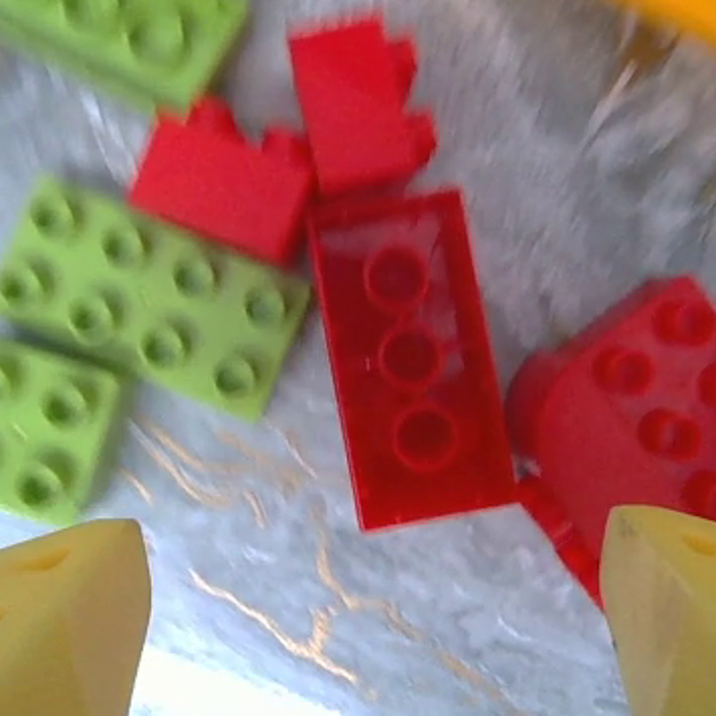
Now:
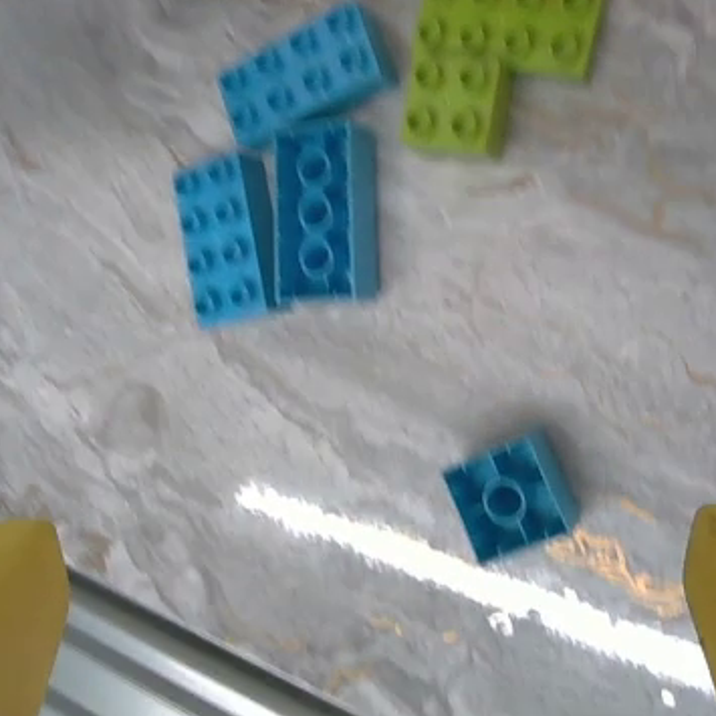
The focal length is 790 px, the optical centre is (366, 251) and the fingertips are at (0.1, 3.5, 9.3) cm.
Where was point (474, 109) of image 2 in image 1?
[66, 457]
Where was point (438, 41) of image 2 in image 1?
[32, 306]
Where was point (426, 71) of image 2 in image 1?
out of view
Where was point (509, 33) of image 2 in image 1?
[153, 329]
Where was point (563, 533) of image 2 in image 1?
out of view
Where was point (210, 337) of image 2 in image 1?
out of view
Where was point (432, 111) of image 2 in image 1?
out of view
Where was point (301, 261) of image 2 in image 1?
out of view
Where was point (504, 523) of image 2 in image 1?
out of view
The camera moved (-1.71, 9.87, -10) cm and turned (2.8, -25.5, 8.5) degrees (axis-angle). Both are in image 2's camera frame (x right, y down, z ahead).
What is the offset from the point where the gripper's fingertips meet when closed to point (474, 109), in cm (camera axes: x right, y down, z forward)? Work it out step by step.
Same point in image 1: (66, 457)
Lens distortion: small
Corrected for the turn = (66, 457) rotated by (-2.8, 25.5, -8.5) degrees = (463, 502)
Parallax in y = 502 - 109 = 393 px
Pixels from centre = 502 - 251 = 251 px
Depth = (focal length * move down - pixels from centre * move ahead) / parallax = (790 * 9.87 - 251 * (-10)) / 393 = (7797.3 - (-2510)) / 393 = 10307.3 / 393 = 26.2 cm
Right of the camera = (x - centre x) * depth / focal length = (474 - 366) * 26.2 / 790 = 3.6 cm
Down from the camera = (y - centre y) * depth / focal length = (109 - 251) * 26.2 / 790 = -4.7 cm
From the fingertips = (right, down, depth) - fingertips = (3.6, -4.7, 26.2) - (0.1, 3.5, 9.3) = (3.5, -8.2, 16.9) cm
Is that point where the fingertips would close? no
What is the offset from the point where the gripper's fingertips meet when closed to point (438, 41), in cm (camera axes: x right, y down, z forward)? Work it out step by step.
Same point in image 1: (32, 306)
Lens distortion: small
Corrected for the turn = (32, 306) rotated by (-2.8, 25.5, -8.5) degrees = (413, 360)
Parallax in y = 360 - 41 = 319 px
Pixels from centre = 360 - 251 = 109 px
Depth = (focal length * move down - pixels from centre * move ahead) / parallax = (790 * 9.87 - 109 * (-10)) / 319 = (7797.3 - (-1090)) / 319 = 8887.3 / 319 = 27.9 cm
Right of the camera = (x - centre x) * depth / focal length = (438 - 366) * 27.9 / 790 = 2.5 cm
Down from the camera = (y - centre y) * depth / focal length = (41 - 251) * 27.9 / 790 = -7.4 cm
From the fingertips = (right, down, depth) - fingertips = (2.5, -7.4, 27.9) - (0.1, 3.5, 9.3) = (2.4, -10.9, 18.6) cm
Is that point where the fingertips would close? no
